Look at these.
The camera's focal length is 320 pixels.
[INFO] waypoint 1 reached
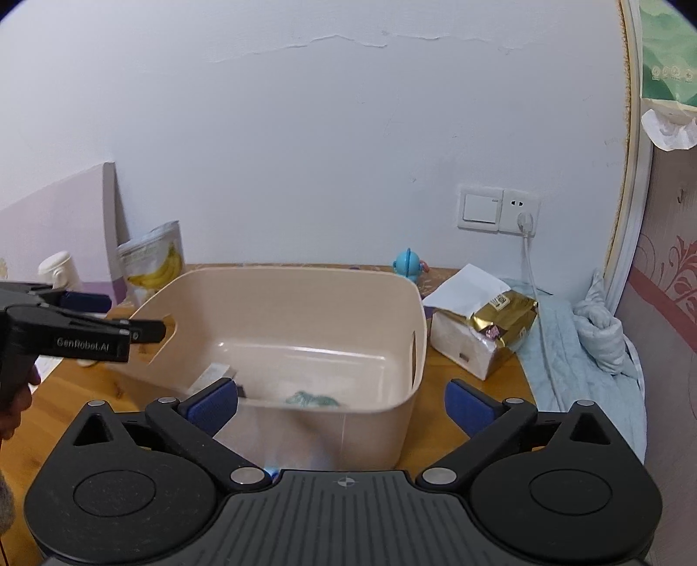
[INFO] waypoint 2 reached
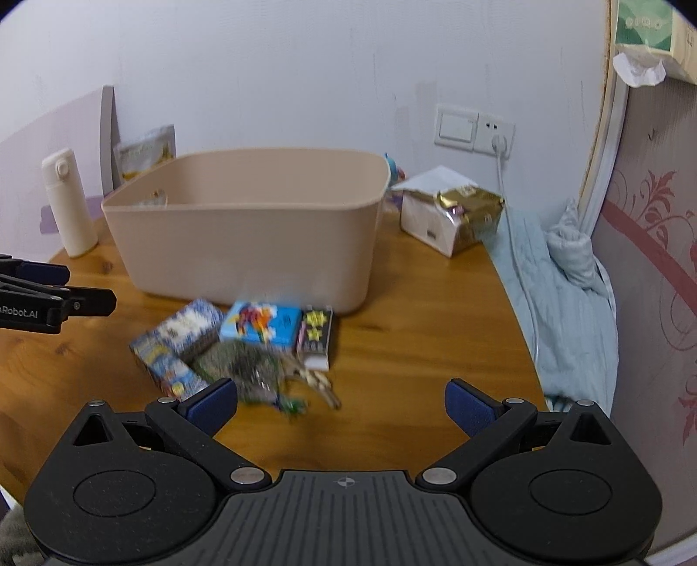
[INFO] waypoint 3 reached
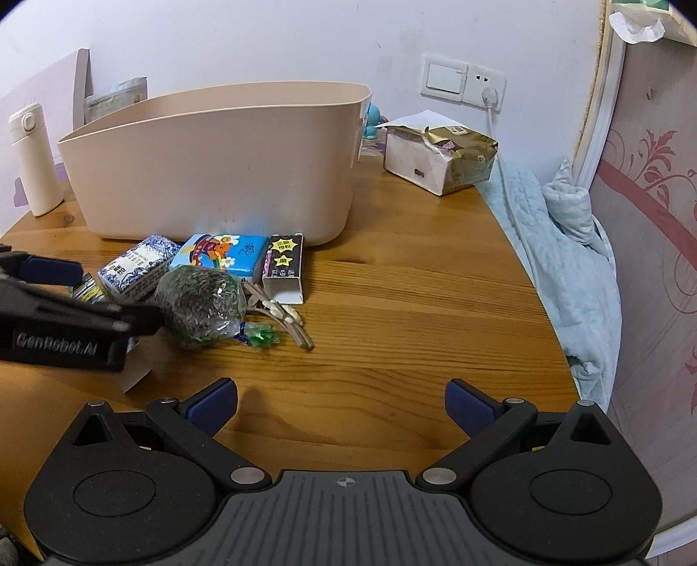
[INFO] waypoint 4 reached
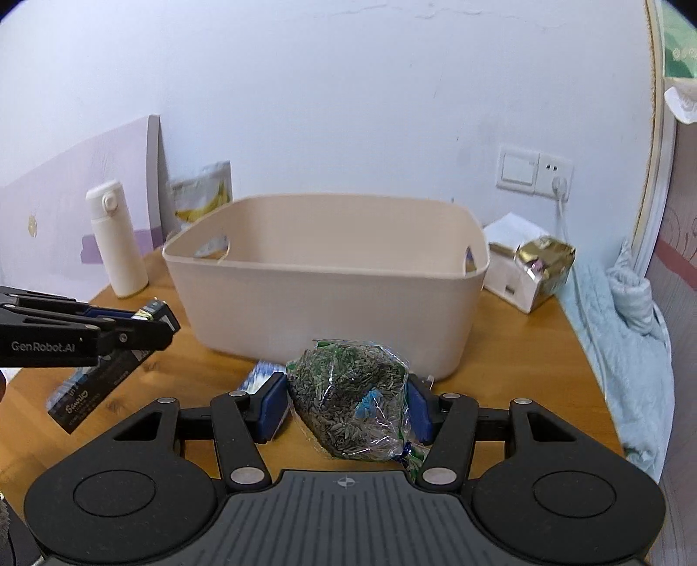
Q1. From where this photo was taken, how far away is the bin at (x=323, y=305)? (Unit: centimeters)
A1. ~24.1 centimeters

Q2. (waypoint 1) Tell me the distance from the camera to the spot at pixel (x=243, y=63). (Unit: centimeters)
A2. ~47.5 centimeters

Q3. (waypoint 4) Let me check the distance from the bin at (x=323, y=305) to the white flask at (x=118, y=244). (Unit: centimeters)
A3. ~36.9 centimeters

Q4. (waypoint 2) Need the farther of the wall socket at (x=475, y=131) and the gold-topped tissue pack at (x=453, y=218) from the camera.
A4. the wall socket

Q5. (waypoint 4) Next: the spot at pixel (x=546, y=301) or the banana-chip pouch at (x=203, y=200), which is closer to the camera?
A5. the spot at pixel (x=546, y=301)

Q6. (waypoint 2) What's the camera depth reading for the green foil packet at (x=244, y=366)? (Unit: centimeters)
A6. ~23.5 centimeters

